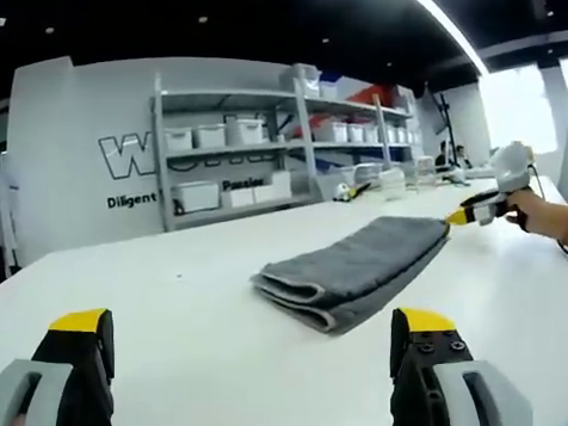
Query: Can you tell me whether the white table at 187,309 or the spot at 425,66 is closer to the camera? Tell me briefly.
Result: Pretty sure it's the white table at 187,309.
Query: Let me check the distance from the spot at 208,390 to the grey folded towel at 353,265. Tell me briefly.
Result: Around 22.3 cm.
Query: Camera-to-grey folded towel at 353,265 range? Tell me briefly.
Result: The depth is 30.8 cm.
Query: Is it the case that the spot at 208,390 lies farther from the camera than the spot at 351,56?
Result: nope
